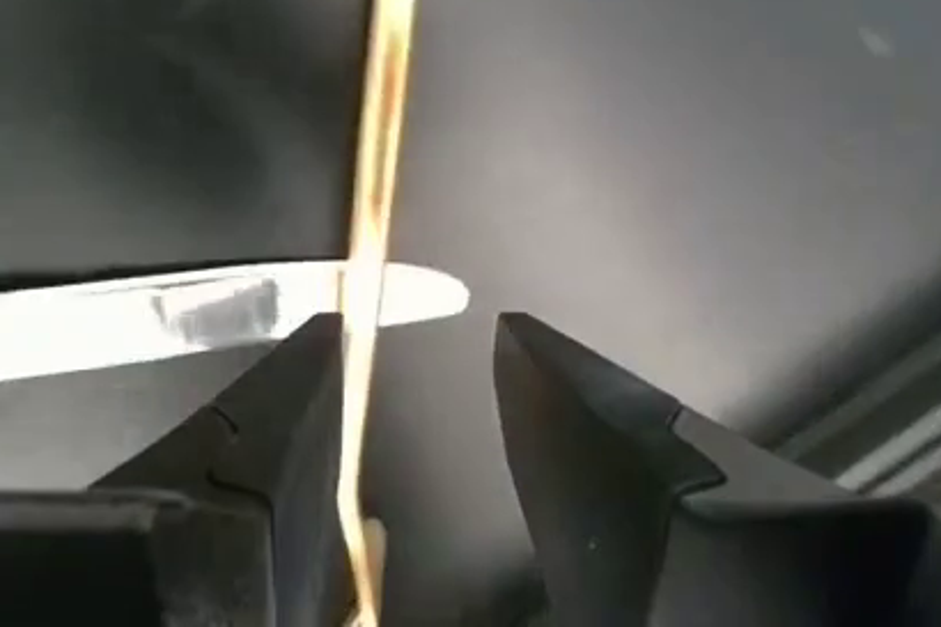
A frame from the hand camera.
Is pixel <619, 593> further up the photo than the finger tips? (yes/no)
No.
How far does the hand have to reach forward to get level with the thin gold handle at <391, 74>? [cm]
2.9 cm.
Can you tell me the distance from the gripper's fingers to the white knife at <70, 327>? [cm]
6.5 cm.
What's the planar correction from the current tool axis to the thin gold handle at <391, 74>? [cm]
0.6 cm left, 3.4 cm up.
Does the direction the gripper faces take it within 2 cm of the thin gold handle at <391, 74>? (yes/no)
No.
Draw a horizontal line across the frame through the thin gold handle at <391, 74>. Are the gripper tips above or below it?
Below.
